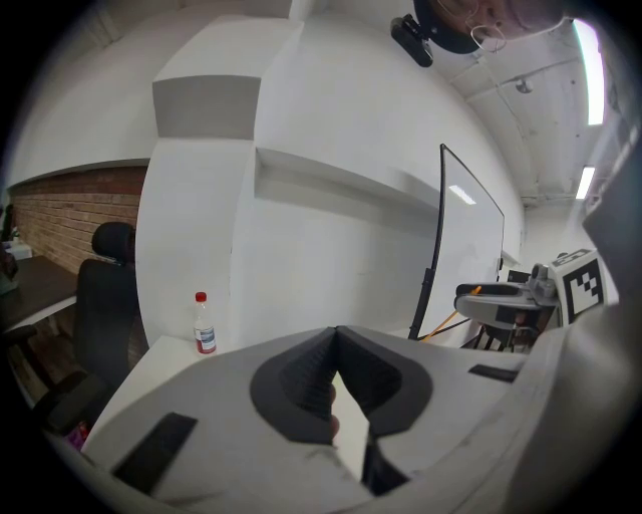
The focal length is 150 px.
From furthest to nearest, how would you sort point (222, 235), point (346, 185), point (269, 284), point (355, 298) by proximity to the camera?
point (355, 298) → point (346, 185) → point (269, 284) → point (222, 235)

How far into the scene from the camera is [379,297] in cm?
81.8

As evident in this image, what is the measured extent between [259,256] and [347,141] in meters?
0.58

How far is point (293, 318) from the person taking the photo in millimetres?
672

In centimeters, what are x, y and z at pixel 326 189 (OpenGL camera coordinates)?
(1.0, 29.7, -65.3)

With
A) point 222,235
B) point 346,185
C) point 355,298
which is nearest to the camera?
point 222,235

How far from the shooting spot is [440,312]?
1.844 ft

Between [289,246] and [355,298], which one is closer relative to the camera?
[289,246]

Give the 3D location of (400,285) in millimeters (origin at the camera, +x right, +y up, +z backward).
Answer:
(470, -190, -863)

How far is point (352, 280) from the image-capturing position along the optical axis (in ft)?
2.45

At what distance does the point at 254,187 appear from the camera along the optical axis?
531 millimetres

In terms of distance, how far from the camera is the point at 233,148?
36.7 cm

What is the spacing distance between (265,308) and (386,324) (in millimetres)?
728

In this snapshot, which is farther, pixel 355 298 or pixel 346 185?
pixel 355 298

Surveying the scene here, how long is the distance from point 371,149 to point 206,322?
844mm

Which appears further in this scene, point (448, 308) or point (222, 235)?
point (448, 308)

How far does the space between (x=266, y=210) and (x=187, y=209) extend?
295 mm

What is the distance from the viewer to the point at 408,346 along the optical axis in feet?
0.22

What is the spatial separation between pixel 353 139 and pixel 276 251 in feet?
1.83

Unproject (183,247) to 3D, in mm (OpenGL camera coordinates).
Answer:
(-421, 22, -355)

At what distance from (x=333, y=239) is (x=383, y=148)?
1.554 feet

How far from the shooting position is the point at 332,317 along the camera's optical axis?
0.74 meters

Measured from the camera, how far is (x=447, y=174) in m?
0.49
